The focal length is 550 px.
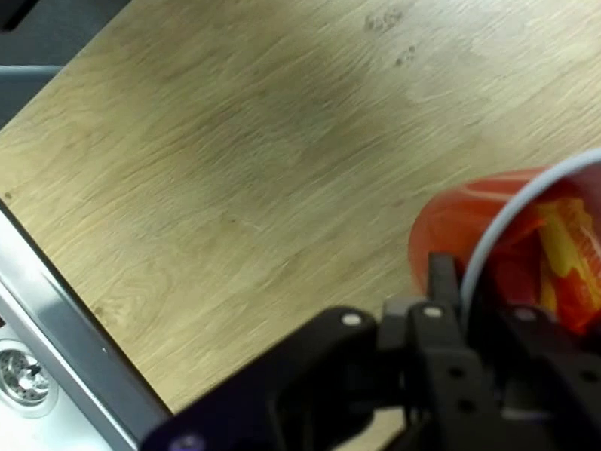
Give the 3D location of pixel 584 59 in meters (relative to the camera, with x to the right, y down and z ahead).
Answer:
(0.175, -0.103, 0.331)

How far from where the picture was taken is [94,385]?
524 mm

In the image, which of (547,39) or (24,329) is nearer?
(547,39)

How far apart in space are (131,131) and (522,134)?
0.932 feet

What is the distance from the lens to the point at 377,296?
414mm

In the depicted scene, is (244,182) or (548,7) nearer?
(548,7)

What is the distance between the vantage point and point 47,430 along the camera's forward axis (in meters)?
0.779

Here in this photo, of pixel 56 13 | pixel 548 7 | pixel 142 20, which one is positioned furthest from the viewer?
pixel 56 13

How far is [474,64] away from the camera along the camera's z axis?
350mm

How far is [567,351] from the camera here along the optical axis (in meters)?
0.104

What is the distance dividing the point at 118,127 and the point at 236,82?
0.340 ft

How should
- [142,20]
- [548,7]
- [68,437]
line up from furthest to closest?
[68,437], [142,20], [548,7]

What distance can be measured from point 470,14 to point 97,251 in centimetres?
34.0

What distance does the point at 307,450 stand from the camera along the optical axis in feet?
0.347

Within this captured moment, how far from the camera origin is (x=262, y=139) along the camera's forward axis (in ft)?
1.327

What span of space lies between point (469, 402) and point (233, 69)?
0.346 m

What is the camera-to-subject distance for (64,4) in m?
1.369

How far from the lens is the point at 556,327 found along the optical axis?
0.392ft

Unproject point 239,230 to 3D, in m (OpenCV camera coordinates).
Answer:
(-0.046, 0.004, 0.430)

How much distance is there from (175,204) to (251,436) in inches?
14.40

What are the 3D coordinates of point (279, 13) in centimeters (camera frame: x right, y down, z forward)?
(-1.4, -14.2, 37.8)

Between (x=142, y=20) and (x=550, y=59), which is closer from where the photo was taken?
(x=550, y=59)

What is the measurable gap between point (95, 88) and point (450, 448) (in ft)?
1.371
